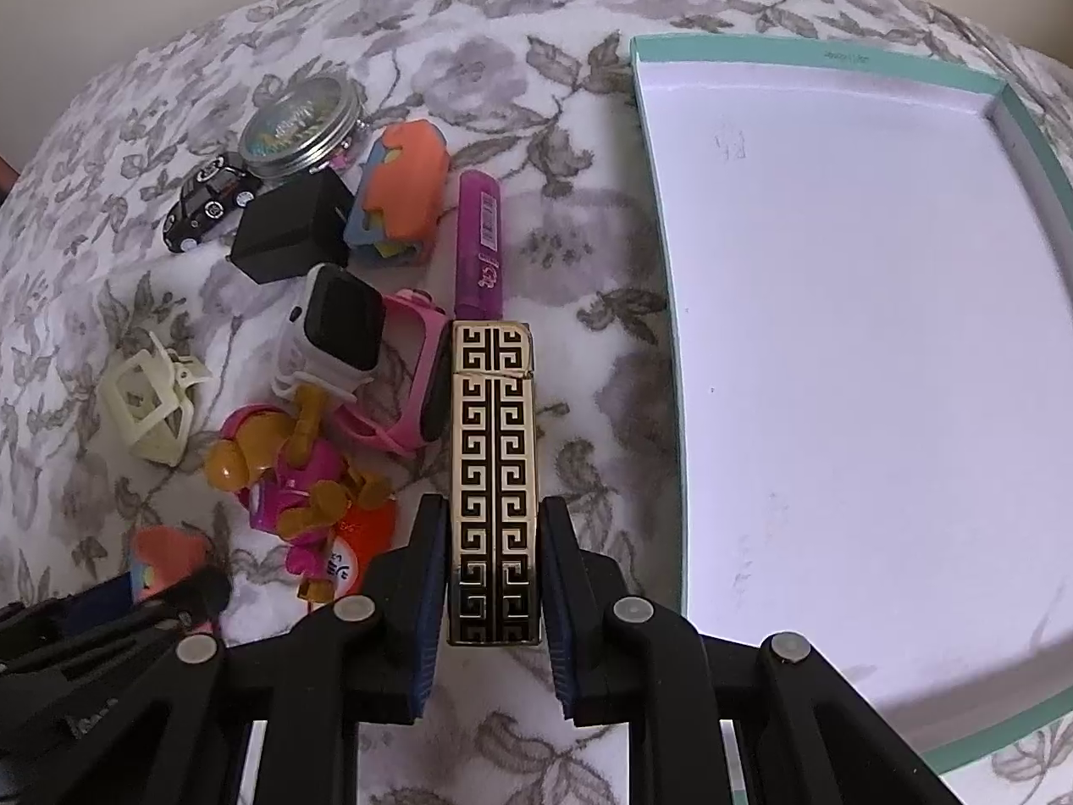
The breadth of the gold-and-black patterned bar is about 19 mm.
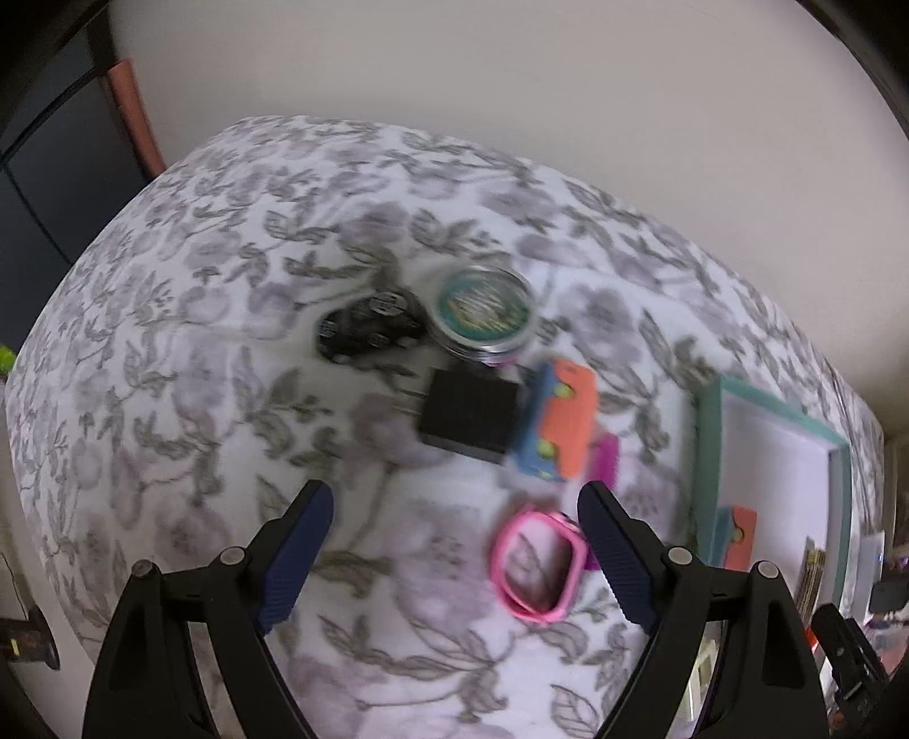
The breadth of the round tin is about 64 mm.
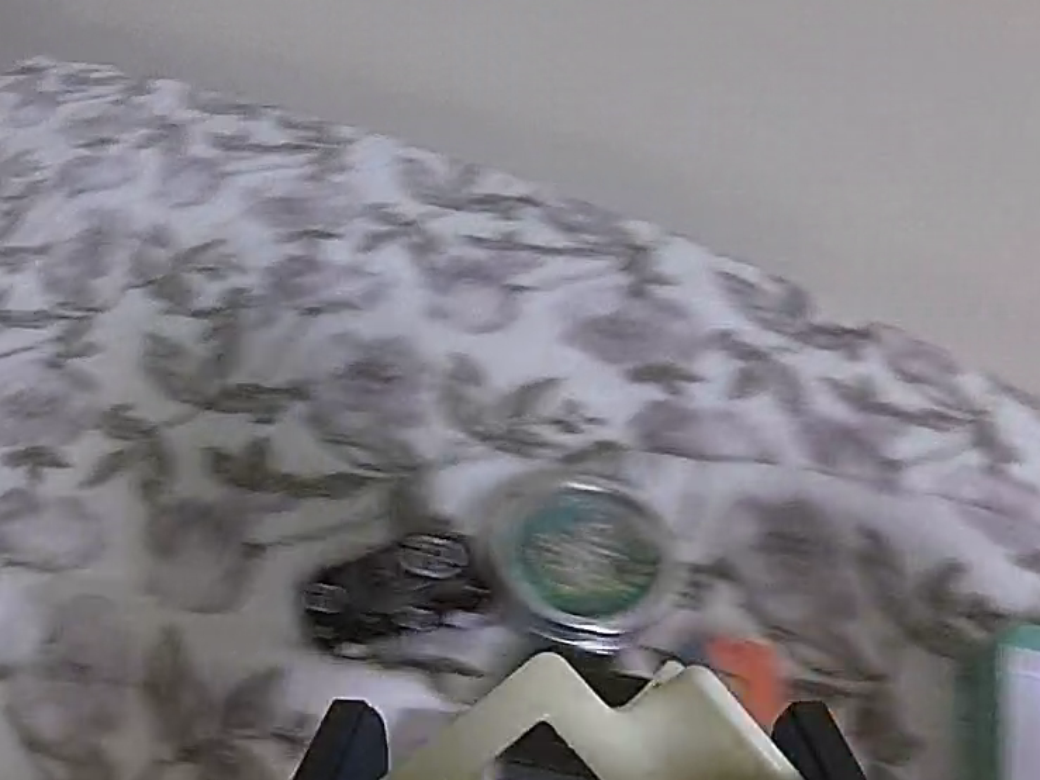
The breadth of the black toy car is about 33 mm.
